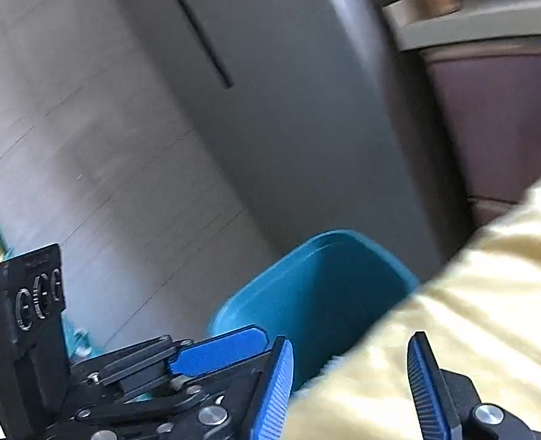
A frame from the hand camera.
- pixel (389, 20) observed depth (m): 0.551
- pixel (209, 220) observed depth (m): 1.484
- pixel (220, 425) observed depth (m): 0.075
- pixel (203, 336) observed depth (m): 1.535
